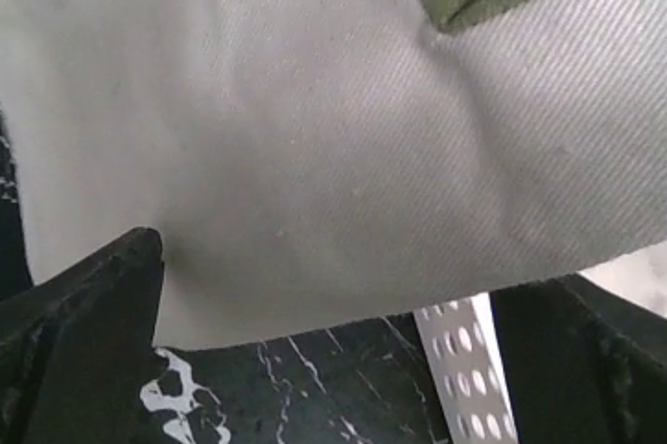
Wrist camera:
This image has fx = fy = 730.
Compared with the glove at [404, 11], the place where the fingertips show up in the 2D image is lower.
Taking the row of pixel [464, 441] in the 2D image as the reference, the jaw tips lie above it.
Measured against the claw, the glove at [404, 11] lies right.
